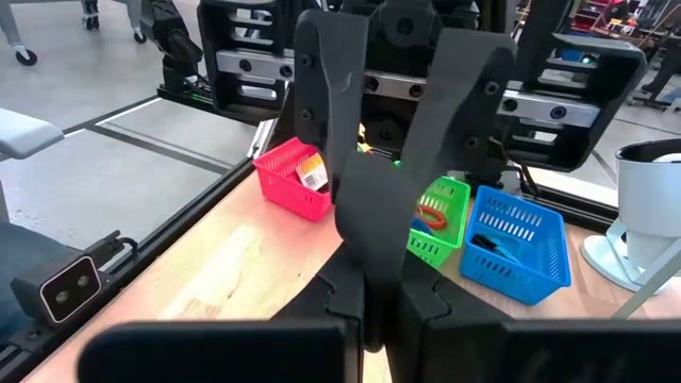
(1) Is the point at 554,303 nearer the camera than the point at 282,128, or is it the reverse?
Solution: The point at 554,303
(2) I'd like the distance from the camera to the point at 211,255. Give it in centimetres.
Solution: 38.0 cm
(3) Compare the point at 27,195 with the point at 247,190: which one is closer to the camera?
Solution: The point at 247,190
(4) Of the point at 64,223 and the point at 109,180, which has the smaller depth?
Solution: The point at 64,223
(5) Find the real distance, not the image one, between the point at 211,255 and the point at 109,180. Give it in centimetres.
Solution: 165.9 cm
